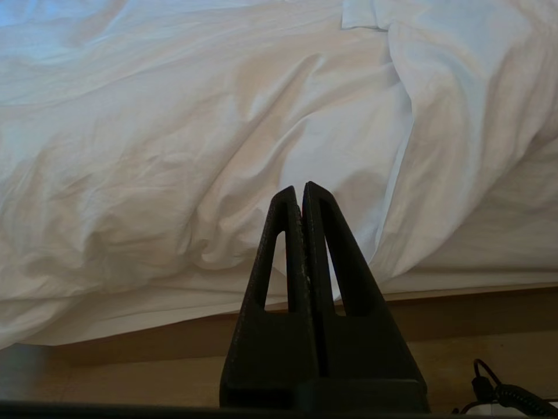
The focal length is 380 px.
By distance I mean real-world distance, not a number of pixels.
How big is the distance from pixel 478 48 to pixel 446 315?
0.445 meters

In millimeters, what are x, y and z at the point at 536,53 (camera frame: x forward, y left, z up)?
(355, -236, 142)

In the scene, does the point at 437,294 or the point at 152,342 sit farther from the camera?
the point at 152,342

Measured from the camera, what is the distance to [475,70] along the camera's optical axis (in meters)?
0.347

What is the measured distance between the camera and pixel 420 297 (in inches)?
21.83

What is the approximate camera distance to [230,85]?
375mm

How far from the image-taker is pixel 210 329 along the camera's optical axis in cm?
71.7

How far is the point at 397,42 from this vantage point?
0.394 metres

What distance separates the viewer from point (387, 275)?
0.346 m

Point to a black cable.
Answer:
(505, 393)

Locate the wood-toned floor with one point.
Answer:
(534, 344)

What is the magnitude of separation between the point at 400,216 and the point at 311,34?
0.255 m

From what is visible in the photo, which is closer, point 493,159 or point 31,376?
point 493,159

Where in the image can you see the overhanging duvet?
(126, 146)

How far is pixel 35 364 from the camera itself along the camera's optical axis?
810mm

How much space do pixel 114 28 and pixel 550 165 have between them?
2.063 ft

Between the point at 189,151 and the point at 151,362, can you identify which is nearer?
the point at 189,151

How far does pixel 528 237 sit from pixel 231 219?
1.199 ft

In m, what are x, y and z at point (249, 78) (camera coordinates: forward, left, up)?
(0.380, 0.030, 0.131)

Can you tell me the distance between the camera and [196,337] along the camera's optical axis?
73.4cm
